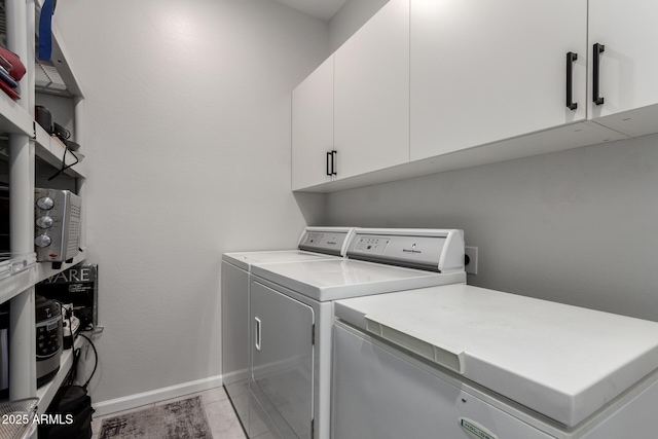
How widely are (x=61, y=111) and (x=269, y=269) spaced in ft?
5.05

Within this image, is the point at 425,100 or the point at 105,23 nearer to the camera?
the point at 425,100

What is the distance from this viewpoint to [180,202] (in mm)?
1993

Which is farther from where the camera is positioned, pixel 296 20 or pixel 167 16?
pixel 296 20

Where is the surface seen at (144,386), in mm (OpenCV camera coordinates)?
(-1152, 1040, 1881)

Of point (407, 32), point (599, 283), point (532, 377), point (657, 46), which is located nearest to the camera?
point (532, 377)

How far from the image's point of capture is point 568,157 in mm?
1096

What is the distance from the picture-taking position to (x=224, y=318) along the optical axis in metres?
2.03

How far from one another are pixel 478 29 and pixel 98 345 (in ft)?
8.03

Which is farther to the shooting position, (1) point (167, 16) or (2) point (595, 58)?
(1) point (167, 16)

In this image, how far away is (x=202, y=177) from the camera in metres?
2.06

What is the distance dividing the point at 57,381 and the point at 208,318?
3.29 ft

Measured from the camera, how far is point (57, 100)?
1.68m

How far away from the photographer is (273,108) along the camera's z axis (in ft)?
7.57

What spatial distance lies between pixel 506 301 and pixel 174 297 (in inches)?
74.3

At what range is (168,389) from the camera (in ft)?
6.35

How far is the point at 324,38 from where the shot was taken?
8.29 feet

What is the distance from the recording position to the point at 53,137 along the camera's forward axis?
117 cm

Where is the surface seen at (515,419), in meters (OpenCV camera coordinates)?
(0.30, 0.32, 0.48)

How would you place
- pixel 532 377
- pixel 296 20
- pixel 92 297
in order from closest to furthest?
pixel 532 377, pixel 92 297, pixel 296 20

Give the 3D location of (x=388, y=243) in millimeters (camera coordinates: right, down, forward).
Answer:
(307, 123, 1564)

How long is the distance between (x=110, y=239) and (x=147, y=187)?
37 centimetres

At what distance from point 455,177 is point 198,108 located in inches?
67.0
